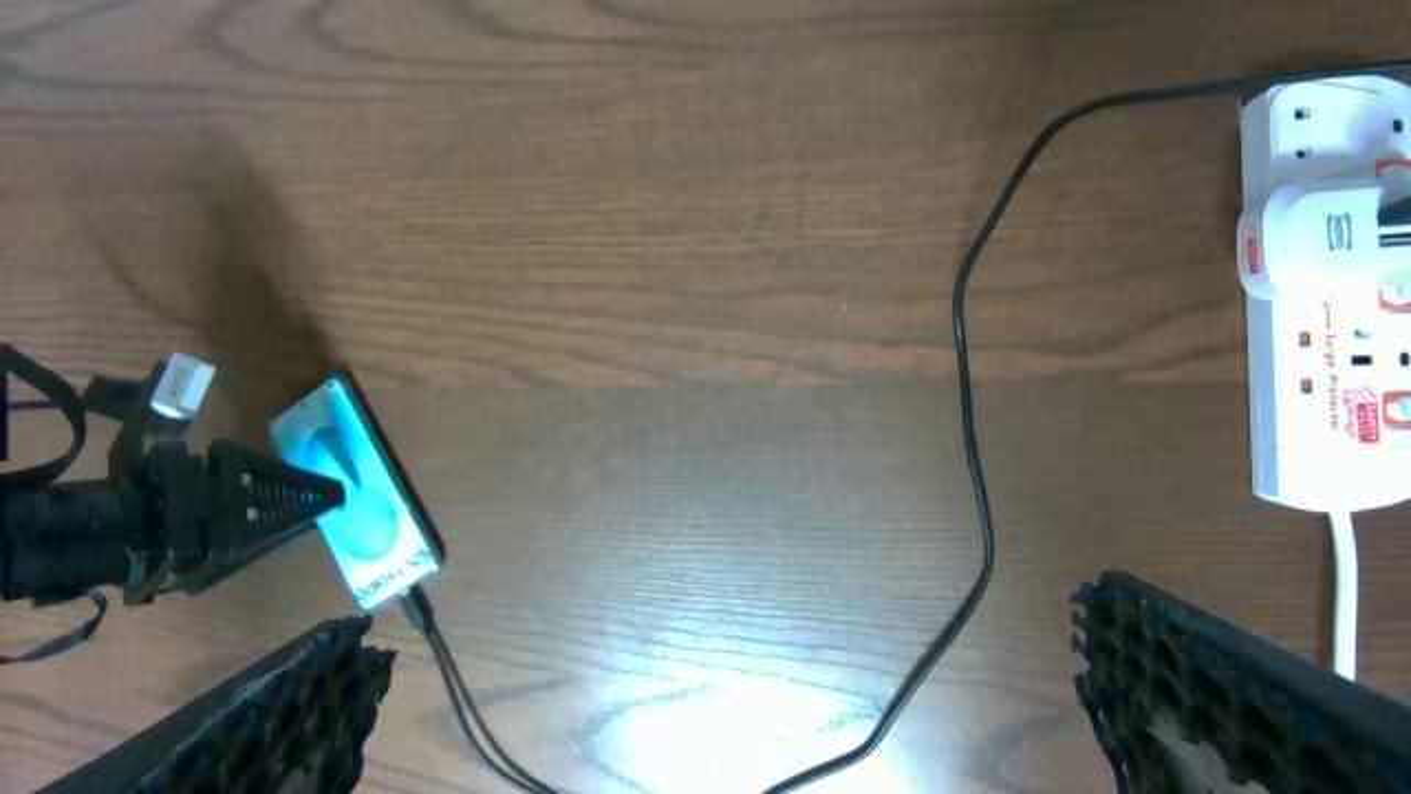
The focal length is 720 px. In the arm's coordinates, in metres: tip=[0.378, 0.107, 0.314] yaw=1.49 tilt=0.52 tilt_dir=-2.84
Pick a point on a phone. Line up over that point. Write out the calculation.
Phone: pixel (380, 532)
Going straight down, the gripper lands at: (819, 483)
Gap right in the picture ≈ -0.280 m
Gap up in the picture ≈ -0.039 m
Picture right, in the arm's axes = (cos(yaw), sin(yaw)) = (cos(1.49), sin(1.49)) = (0.081, 0.997)
Picture up, in the arm's axes = (-sin(yaw), cos(yaw)) = (-0.997, 0.081)
Move = gap right × picture right + gap up × picture up = -0.280 × (0.081, 0.997) + (-0.039) × (-0.997, 0.081) = (0.016, -0.282) m
Goal = tip + move = (0.378, 0.107) + (0.016, -0.282) = (0.394, -0.175) m
Distance to move = √(0.016² + (-0.282)²) = 0.282 m
Already lined up (within 0.02 m)? 0.282 ≥ 0.02, so no
